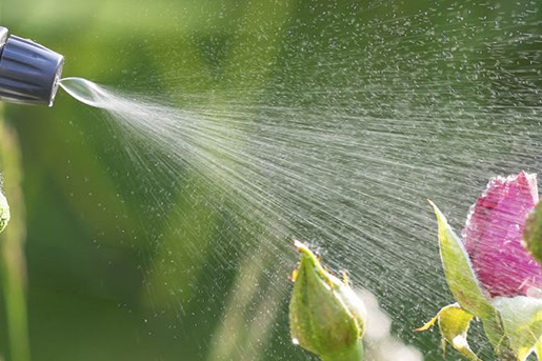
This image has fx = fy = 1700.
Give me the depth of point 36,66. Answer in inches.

Point 36,66 sits about 23.5 in away.

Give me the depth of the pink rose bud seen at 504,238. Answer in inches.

The pink rose bud seen at 504,238 sits about 20.1 in away.

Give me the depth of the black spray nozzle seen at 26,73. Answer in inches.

The black spray nozzle seen at 26,73 sits about 23.5 in away.

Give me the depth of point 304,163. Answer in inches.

Point 304,163 sits about 31.4 in away.

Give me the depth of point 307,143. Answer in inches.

Point 307,143 sits about 32.0 in away.

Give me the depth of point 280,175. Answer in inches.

Point 280,175 sits about 31.5 in away.

